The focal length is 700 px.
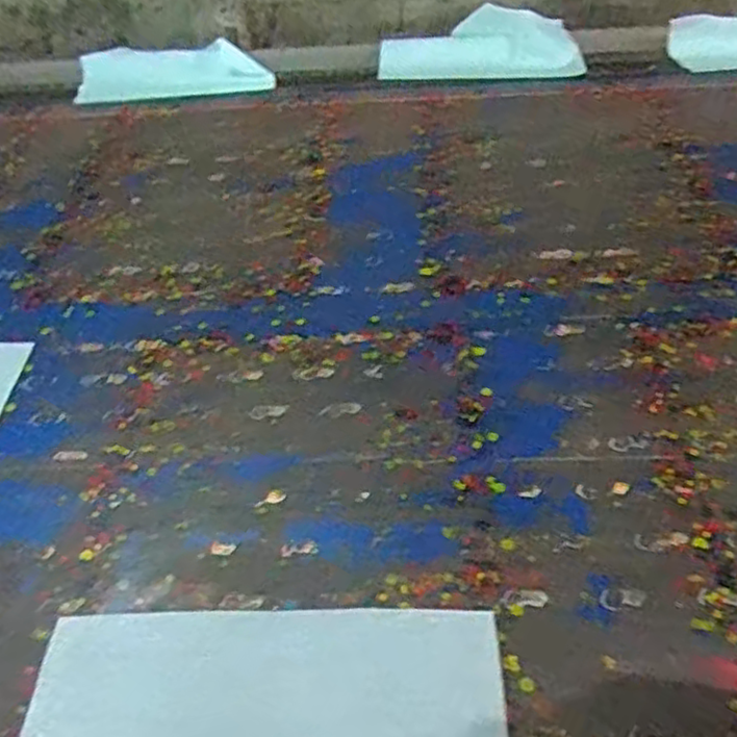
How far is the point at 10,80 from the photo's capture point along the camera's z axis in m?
1.214

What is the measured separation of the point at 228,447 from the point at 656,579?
1.303 feet

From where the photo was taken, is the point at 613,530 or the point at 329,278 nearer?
the point at 613,530

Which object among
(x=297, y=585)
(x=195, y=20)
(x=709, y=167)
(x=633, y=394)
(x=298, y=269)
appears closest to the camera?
(x=297, y=585)

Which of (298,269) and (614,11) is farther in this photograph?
(614,11)

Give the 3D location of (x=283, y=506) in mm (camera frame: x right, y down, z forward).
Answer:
(-77, 125, 637)

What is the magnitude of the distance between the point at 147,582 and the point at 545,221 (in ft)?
2.032

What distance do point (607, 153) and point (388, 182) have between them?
30.7 cm

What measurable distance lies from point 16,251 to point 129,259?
149 millimetres

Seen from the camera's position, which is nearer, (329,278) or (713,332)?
(713,332)

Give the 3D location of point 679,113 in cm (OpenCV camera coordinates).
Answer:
(46.4, -38.0, 104.6)

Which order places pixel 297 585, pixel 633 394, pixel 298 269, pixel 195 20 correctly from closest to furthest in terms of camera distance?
1. pixel 297 585
2. pixel 633 394
3. pixel 298 269
4. pixel 195 20

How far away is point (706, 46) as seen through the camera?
114.0cm

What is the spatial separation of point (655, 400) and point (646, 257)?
0.218 metres

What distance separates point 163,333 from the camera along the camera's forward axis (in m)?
0.794

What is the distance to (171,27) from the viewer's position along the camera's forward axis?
59.86 inches

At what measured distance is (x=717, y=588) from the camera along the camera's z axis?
55.6 centimetres

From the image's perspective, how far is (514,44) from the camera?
1160mm

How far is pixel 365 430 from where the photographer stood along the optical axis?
683mm

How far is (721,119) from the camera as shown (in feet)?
3.363

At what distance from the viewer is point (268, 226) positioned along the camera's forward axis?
0.900m

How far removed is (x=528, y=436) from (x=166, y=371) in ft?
1.256

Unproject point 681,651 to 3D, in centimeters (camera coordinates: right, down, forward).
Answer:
(23.6, 21.3, 52.8)
